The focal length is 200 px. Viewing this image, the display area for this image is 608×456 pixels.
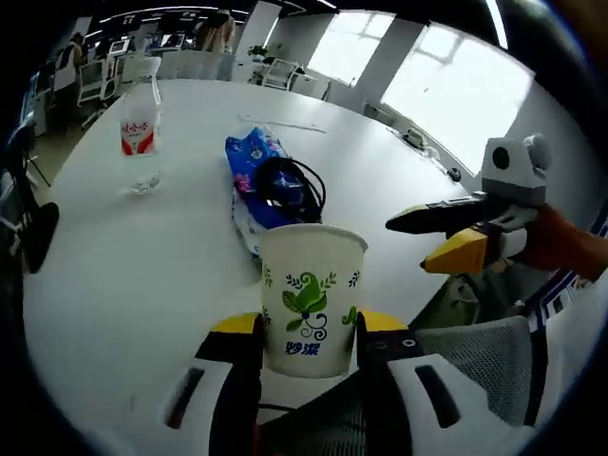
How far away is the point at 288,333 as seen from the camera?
0.089 metres

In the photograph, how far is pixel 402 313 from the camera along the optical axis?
0.236 m

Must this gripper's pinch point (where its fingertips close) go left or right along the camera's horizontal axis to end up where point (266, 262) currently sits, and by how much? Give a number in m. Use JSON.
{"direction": "left", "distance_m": 0.021}

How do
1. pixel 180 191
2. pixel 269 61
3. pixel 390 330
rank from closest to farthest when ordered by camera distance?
pixel 390 330
pixel 180 191
pixel 269 61

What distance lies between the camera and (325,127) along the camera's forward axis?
0.661m

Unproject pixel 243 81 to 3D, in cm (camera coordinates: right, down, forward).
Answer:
(-102.1, -222.8, 236.9)

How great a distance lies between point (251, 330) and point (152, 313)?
4.85 inches

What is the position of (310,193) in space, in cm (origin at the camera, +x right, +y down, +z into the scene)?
(0.0, -4.7, 28.6)

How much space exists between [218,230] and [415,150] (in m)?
1.519

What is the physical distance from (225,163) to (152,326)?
26.9 centimetres

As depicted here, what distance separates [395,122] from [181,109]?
106.59 inches

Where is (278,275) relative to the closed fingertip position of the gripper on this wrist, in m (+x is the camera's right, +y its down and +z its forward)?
(-0.013, -0.025, -0.026)

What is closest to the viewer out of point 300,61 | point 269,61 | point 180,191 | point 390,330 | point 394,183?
point 390,330

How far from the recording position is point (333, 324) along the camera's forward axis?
0.297 feet

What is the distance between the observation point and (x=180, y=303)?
0.147 metres

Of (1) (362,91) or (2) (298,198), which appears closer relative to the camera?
(2) (298,198)

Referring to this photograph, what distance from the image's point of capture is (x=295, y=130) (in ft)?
1.727

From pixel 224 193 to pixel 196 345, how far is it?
0.656 feet

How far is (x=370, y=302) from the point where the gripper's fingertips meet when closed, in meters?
0.140

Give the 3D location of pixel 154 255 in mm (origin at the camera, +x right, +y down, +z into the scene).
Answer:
(-163, 30, 162)

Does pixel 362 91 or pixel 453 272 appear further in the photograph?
pixel 362 91

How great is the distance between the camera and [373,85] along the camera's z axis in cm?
244.4

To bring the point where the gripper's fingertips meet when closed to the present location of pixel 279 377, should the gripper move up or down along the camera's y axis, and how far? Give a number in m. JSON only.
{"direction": "down", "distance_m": 0.083}

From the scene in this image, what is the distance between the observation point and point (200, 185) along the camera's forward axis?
25.2 cm

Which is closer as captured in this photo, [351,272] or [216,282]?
[351,272]

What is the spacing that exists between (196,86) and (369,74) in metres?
3.013

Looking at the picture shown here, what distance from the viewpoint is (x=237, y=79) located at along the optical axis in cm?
225.6
